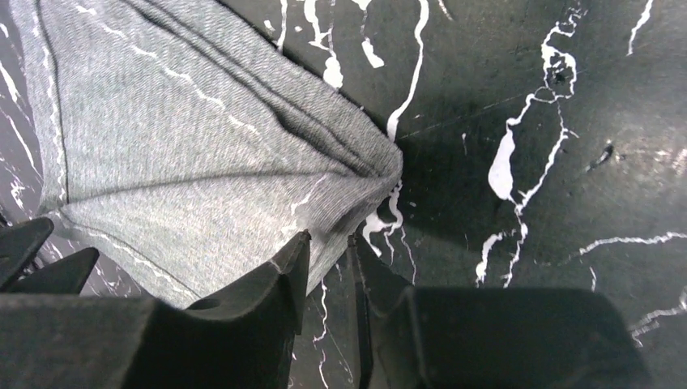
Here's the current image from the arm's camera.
> From the viewpoint of this shot, is the point at x=89, y=284 under 20 centimetres away?
A) Yes
B) No
B)
> Are the camera and the point at x=518, y=73 separated by more than 22 centimetres?
A) No
B) Yes
A)
> What's the range from the camera to the point at x=336, y=211?
A) 27.7 centimetres
B) 48.1 centimetres
C) 9.2 centimetres
D) 16.0 centimetres
D)
> what is distance of the point at x=95, y=151 to the camera
A) 17.1 centimetres
B) 25.6 centimetres
B)
> What's the distance to the point at x=425, y=119 from the camera position?
A) 13.2 centimetres
B) 40.9 centimetres
C) 23.2 centimetres
A)
> What's farther from the viewpoint: the point at x=184, y=55 or the point at x=651, y=260?
A) the point at x=651, y=260
B) the point at x=184, y=55
B)
> Please give distance of the point at x=425, y=119 from the point at x=518, y=73.
A) 3.4 centimetres
B) 1.8 centimetres
A)
